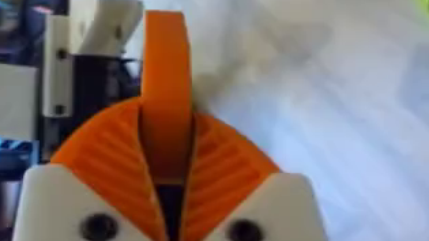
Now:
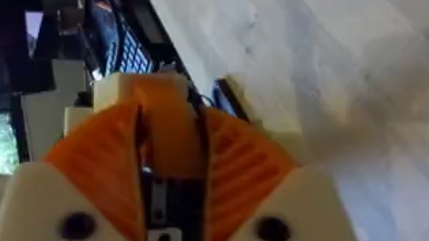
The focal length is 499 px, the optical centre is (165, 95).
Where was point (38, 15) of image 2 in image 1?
out of view
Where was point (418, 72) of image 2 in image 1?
out of view
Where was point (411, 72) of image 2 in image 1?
out of view
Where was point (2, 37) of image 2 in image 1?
out of view
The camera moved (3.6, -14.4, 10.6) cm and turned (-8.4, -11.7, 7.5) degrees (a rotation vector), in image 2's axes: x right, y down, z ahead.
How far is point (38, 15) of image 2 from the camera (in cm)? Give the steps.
Match in image 1: out of view, so can't triangulate
Estimated depth ~ 199.1 cm
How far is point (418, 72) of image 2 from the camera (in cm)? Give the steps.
Match in image 1: out of view, so can't triangulate
Estimated depth ~ 26.1 cm
